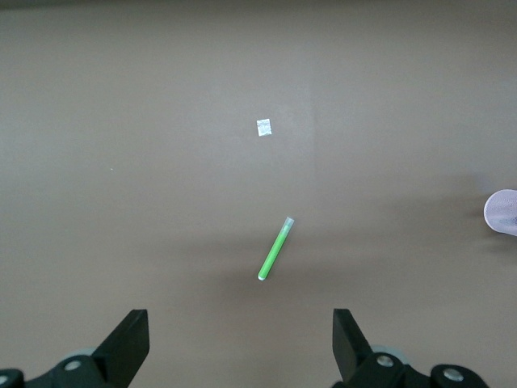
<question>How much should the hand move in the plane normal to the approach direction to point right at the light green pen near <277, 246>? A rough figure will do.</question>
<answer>Shift 2 in right and 3 in down.</answer>
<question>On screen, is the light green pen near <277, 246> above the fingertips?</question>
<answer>Yep.</answer>
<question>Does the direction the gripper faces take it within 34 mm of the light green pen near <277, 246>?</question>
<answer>Nope.</answer>
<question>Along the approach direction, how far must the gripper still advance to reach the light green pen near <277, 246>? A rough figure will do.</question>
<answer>Around 17 in forward.</answer>
